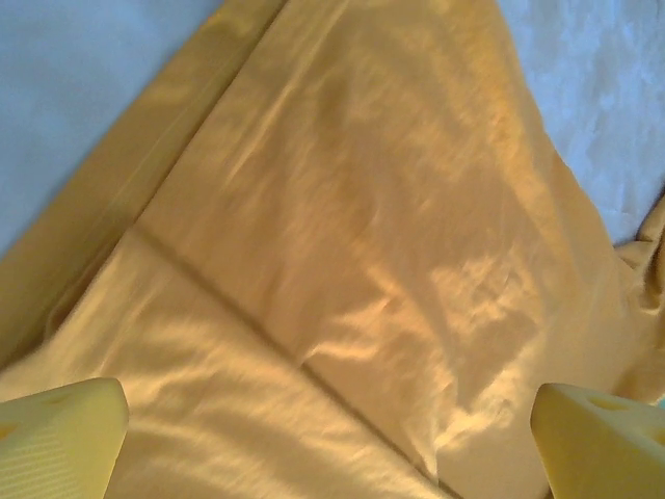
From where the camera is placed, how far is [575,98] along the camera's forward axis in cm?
29.7

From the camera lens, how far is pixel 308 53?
177 mm

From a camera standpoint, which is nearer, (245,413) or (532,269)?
(245,413)

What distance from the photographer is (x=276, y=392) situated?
0.197 metres

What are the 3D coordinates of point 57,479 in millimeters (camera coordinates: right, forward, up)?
(-48, 72, -41)

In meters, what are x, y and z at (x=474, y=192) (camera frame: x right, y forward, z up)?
(0.090, 0.246, 0.036)

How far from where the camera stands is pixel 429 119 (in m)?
0.222

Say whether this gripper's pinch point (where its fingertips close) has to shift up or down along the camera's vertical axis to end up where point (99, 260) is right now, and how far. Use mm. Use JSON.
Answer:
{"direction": "up", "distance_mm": 32}

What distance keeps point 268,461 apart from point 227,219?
12.1 centimetres

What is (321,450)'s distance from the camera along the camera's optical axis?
0.218 metres

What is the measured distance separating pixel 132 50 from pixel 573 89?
0.966 ft

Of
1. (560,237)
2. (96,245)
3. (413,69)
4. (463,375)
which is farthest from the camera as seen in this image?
(560,237)

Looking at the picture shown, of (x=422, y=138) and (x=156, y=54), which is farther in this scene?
(x=422, y=138)

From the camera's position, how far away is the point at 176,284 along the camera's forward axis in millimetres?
162

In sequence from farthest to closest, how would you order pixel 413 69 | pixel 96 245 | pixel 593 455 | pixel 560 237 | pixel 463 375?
pixel 560 237
pixel 463 375
pixel 413 69
pixel 96 245
pixel 593 455

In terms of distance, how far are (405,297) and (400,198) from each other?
0.184ft

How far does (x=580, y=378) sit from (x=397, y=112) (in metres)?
0.318

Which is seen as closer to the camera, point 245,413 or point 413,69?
point 245,413

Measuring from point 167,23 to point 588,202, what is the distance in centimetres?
33.1

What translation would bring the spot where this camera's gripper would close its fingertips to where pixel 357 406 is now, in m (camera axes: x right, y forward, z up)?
(0.017, 0.132, -0.051)

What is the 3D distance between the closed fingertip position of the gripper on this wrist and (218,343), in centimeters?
9.5

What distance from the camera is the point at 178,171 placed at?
0.154 m

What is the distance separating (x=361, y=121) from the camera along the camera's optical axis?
0.197 metres

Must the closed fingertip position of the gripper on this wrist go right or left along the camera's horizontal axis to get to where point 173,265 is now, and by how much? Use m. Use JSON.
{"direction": "left", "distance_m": 0.060}

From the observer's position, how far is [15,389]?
0.138m

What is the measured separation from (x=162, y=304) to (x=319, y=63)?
0.122m

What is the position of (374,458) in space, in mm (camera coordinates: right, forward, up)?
(29, 241, -122)
